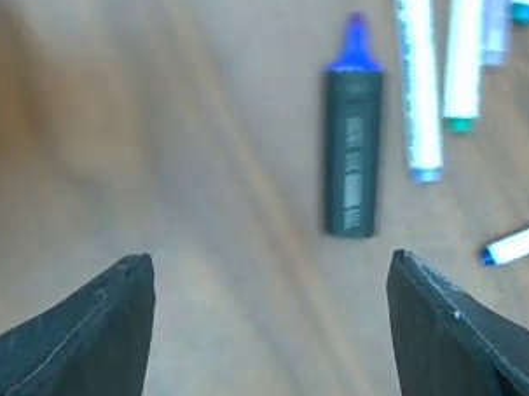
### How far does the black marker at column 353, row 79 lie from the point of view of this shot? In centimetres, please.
29.7 cm

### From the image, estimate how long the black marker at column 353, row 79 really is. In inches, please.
3.8 in

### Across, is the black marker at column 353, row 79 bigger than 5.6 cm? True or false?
false

